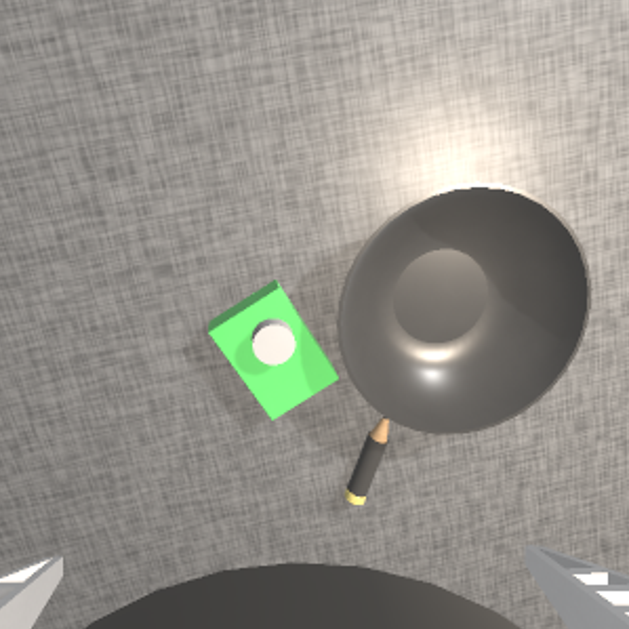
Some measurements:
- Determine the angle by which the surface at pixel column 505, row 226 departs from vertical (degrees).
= 46
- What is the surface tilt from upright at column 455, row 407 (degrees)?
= 34
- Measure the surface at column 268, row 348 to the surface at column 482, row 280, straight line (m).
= 0.182
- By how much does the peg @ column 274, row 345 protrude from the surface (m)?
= 0.014
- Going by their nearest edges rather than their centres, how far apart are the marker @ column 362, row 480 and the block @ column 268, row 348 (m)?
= 0.059
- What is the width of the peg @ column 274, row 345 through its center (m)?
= 0.031
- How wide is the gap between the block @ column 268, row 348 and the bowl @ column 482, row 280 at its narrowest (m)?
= 0.019
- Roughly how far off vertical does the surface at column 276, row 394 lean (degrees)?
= 90
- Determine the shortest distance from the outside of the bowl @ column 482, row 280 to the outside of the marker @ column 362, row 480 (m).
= 0.029
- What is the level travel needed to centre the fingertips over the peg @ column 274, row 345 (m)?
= 0.051
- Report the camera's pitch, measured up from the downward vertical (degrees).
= 21
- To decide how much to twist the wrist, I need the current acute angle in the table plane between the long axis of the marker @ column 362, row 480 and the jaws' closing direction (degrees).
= 71
